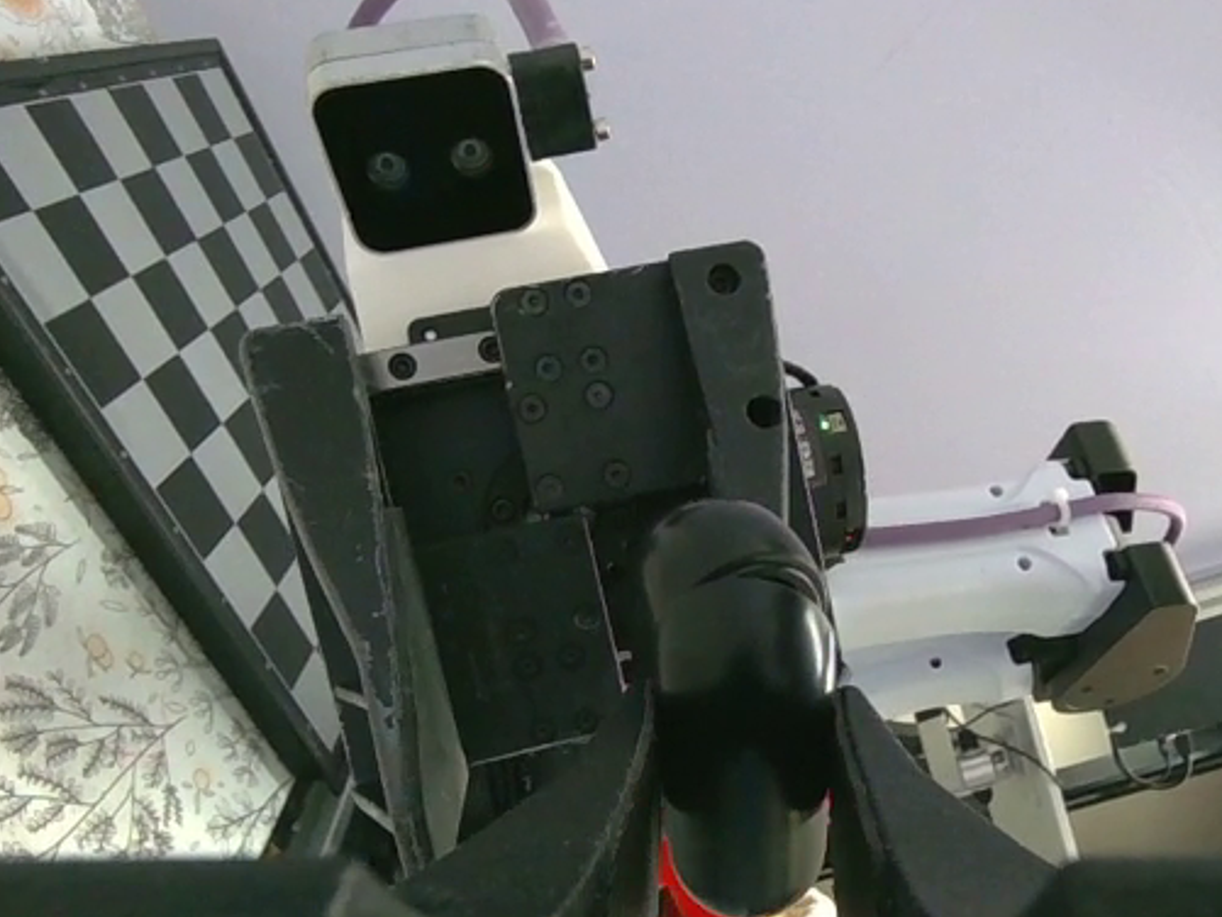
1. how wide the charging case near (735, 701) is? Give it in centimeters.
My estimate is 2.2cm.
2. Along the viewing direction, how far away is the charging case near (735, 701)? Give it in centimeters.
12.8cm or so.
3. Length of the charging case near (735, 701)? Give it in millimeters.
57mm end to end.
